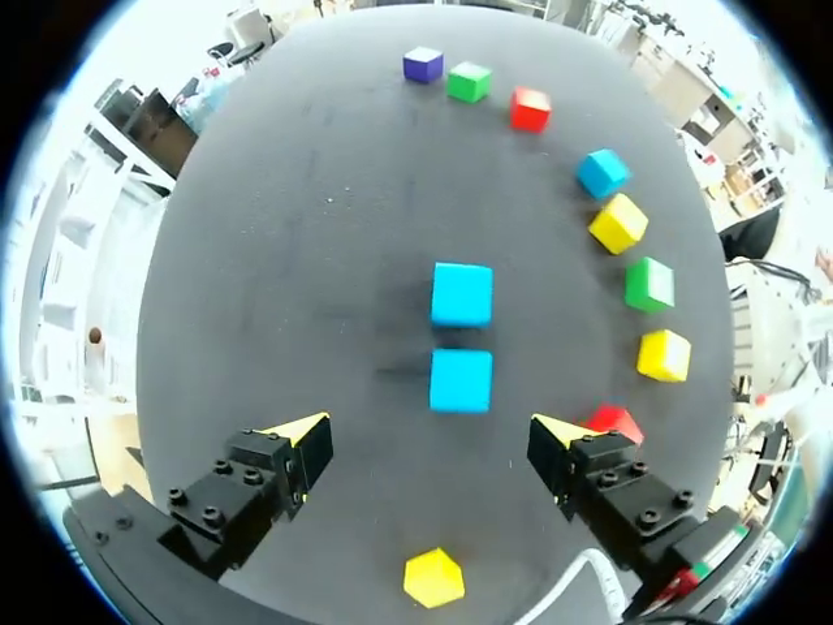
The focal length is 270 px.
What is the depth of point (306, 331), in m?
0.170
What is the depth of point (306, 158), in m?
0.191
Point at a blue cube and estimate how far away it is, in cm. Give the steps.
Position in the image: (461, 371)
Endpoints: (458, 411), (462, 349)
Size in the image = √((462 - 458)² + (411 - 349)²) = 62 px
Actual size ≈ 3.3 cm
Depth = focal length · actual size / size in the image = 270 · 3.3 / 62 = 14.4 cm
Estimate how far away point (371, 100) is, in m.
0.203
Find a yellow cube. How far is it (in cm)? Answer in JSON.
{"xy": [620, 224], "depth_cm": 15.1}
